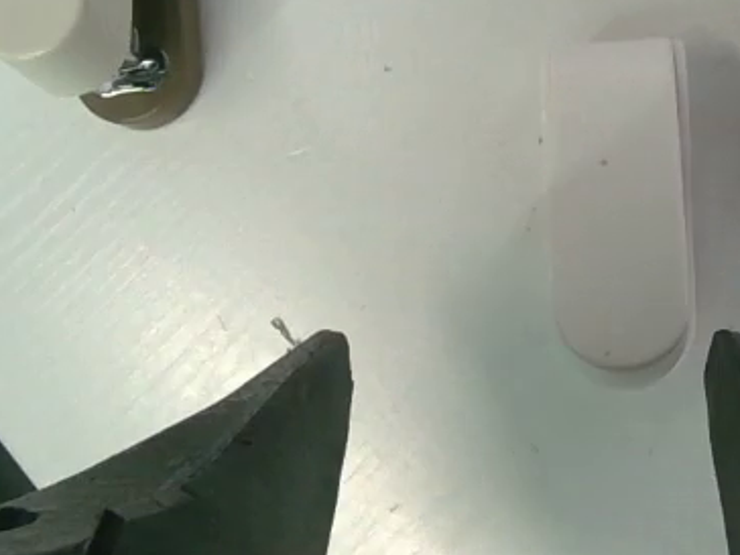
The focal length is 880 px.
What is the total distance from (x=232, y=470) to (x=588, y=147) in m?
0.09

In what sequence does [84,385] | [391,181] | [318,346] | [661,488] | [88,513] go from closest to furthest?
[88,513] → [318,346] → [661,488] → [391,181] → [84,385]

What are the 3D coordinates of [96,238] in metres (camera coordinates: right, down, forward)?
(-0.060, -0.009, 0.211)

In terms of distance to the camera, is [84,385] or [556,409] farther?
[84,385]

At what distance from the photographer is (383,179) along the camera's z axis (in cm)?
19.0

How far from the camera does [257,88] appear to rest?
20.0cm

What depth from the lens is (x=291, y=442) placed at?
0.12 meters

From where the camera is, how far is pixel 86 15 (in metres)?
0.17

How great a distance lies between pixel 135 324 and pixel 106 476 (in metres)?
0.12

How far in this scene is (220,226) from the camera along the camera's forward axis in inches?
7.94

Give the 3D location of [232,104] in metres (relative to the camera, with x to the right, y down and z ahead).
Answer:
(-0.029, -0.038, 0.202)

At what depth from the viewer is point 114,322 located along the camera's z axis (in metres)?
0.21

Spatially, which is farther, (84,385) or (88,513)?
(84,385)

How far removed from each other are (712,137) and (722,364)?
60mm

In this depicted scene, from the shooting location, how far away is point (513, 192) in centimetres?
18.1

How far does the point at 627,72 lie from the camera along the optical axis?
0.15 metres

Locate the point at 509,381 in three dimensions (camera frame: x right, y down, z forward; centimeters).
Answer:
(2.9, 2.1, 18.0)

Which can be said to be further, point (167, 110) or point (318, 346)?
point (167, 110)

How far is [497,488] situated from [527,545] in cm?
1.3

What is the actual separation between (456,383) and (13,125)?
120 mm

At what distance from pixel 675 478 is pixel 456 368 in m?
0.05

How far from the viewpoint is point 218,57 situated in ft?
0.67

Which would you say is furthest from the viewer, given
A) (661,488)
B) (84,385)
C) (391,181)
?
(84,385)
